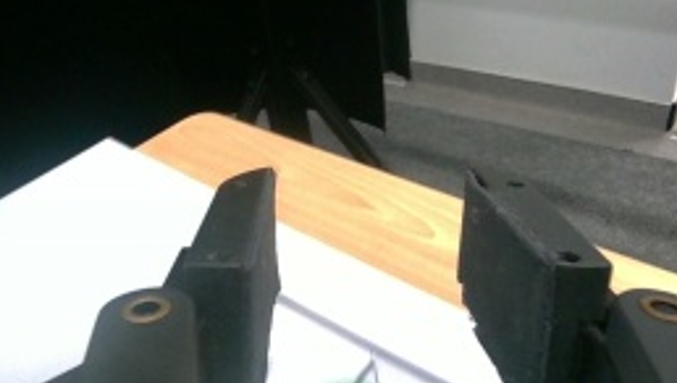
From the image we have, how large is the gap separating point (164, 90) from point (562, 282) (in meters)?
1.046

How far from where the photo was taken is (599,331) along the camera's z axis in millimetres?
73

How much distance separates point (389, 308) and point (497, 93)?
4.924 feet

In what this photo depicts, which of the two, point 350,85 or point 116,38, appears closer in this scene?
point 116,38

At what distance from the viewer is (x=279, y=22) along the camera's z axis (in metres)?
1.210

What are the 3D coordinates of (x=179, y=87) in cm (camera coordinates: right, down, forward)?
(-30.2, -19.7, 107.2)

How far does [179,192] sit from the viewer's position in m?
0.413

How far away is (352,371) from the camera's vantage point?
27.3 centimetres

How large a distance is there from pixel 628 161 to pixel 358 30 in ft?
2.462

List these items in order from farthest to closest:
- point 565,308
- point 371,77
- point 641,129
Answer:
point 641,129, point 371,77, point 565,308

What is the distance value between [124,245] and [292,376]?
0.162 meters

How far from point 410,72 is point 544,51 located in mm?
429

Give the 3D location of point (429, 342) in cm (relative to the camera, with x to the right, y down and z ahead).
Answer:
(4.4, 7.4, 28.1)

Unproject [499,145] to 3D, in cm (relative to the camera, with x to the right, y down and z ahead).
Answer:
(42.9, -12.3, 153.1)

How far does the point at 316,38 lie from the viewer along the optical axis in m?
1.250

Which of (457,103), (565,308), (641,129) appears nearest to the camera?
(565,308)

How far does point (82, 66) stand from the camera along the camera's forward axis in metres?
0.875

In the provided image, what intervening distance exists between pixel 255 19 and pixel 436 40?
73.0 cm

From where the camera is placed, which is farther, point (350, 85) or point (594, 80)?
point (594, 80)

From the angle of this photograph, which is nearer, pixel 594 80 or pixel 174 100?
pixel 174 100

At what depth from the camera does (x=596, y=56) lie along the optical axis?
1472mm

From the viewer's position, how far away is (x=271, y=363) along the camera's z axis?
0.924 ft

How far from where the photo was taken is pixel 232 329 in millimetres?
74
